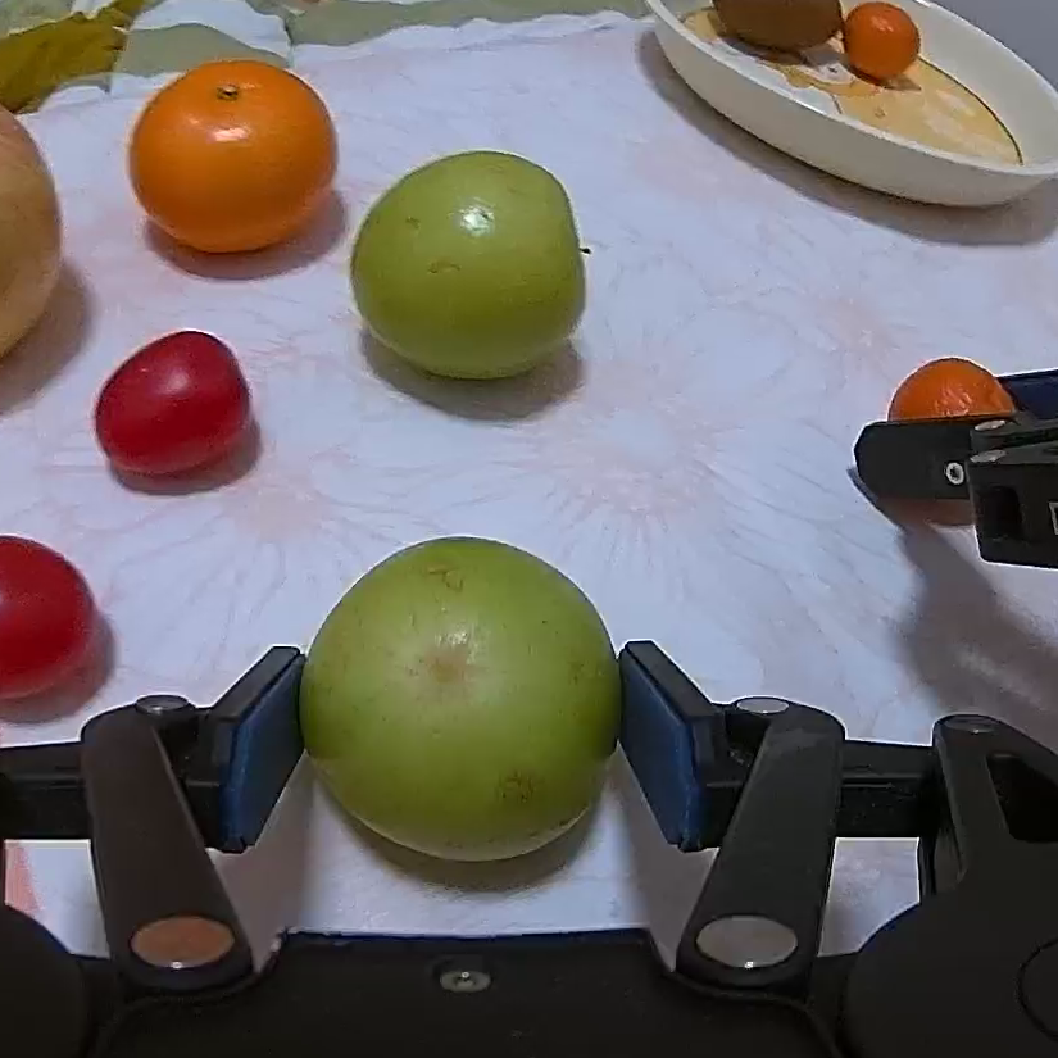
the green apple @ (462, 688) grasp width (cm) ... 4.6
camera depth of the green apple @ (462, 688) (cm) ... 12.6
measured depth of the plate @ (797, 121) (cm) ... 29.6
